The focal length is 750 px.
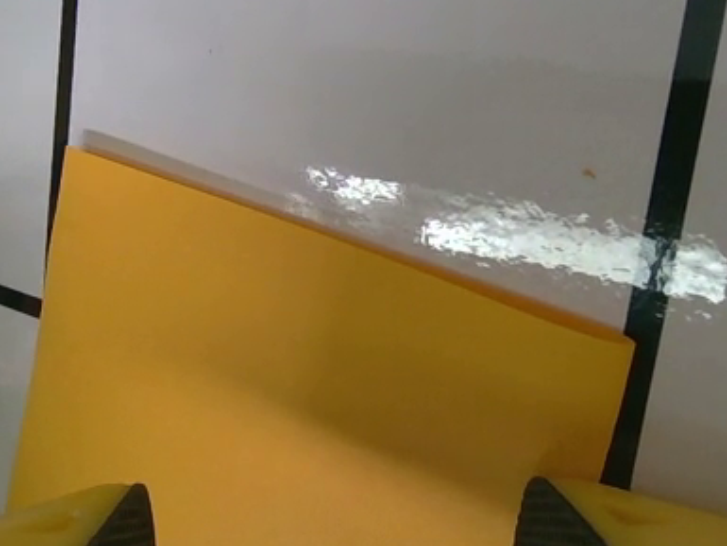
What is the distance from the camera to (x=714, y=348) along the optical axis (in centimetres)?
8.4

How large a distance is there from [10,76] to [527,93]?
0.097m

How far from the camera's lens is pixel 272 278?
0.360 feet

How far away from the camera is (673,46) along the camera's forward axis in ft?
0.268

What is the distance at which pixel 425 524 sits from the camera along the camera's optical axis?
0.103 metres

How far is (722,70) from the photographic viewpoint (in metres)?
0.080

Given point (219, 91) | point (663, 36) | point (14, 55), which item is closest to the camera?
point (663, 36)

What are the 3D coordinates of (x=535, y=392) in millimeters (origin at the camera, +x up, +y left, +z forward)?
(-14, -21, 93)

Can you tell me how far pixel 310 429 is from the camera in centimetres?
11.0

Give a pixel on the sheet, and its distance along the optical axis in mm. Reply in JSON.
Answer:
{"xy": [325, 407], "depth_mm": 108}

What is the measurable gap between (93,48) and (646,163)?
0.296 feet

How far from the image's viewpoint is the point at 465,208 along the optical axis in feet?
0.312

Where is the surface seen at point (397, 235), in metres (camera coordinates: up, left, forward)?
(0.005, -0.004, 0.100)

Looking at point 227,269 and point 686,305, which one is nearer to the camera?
point 686,305

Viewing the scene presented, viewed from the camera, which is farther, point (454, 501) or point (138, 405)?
point (138, 405)

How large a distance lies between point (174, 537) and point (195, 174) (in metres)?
0.061

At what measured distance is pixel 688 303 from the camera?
8.4cm
